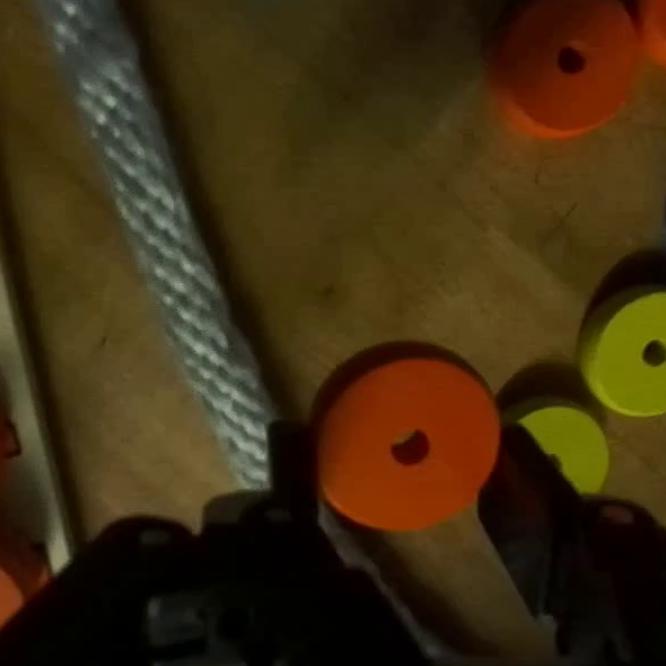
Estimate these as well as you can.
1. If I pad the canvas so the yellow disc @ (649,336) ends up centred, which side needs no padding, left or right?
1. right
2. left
2
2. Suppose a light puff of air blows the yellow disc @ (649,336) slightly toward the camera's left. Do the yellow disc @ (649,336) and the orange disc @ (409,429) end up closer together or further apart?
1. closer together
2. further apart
1
